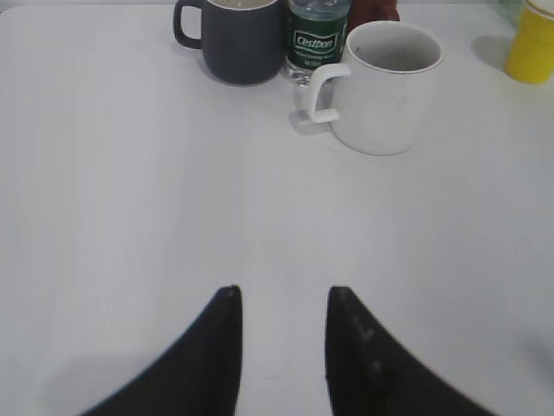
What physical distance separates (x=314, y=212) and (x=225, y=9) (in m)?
0.209

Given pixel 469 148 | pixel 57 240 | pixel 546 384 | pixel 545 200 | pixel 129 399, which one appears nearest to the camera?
pixel 129 399

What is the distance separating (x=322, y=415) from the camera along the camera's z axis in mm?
270

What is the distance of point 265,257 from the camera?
0.340 m

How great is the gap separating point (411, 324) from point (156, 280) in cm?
17.9

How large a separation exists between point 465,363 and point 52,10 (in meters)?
0.604

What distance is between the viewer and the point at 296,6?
1.388ft

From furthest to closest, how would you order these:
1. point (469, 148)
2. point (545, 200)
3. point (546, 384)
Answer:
point (469, 148), point (545, 200), point (546, 384)

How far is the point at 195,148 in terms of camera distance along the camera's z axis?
0.416m

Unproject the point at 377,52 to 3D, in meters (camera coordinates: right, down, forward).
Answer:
(0.093, -0.145, 0.421)

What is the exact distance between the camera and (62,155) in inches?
15.95

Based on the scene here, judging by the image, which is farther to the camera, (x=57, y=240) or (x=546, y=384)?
(x=57, y=240)

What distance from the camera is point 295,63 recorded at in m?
0.461

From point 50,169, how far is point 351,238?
0.264 meters

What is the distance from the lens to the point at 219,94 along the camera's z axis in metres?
0.469

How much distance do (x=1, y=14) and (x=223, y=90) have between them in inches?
12.90

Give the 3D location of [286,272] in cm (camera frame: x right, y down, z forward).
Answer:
(0.7, 4.7, 33.2)

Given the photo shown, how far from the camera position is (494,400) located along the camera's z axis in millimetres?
278

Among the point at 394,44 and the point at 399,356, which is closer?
the point at 399,356

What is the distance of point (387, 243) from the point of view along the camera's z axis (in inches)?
13.82

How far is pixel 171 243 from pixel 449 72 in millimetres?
361

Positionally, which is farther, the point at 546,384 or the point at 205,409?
the point at 546,384

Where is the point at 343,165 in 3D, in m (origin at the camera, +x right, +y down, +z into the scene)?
(0.059, -0.038, 0.405)
